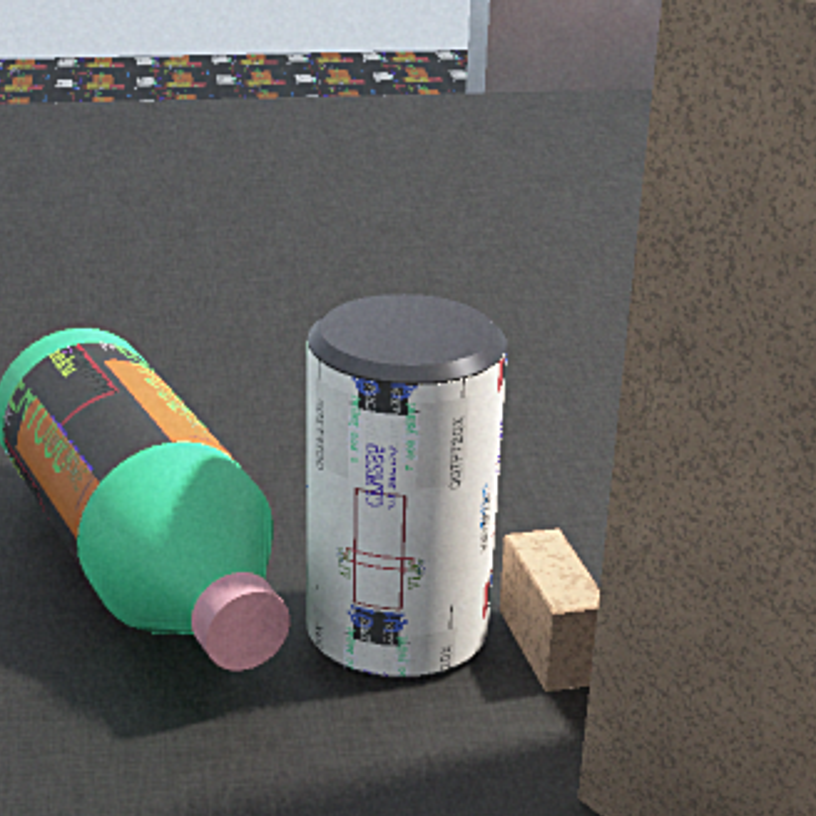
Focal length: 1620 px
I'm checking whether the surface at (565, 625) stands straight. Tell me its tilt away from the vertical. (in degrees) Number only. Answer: 1
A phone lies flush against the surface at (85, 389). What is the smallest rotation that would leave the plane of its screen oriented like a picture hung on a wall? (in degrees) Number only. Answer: 73
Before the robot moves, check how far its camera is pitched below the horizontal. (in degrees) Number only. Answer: 27
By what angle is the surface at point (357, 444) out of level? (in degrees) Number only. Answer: 90
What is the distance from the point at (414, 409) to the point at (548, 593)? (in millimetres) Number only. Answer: 90
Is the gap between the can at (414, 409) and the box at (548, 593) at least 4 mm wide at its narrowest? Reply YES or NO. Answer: YES
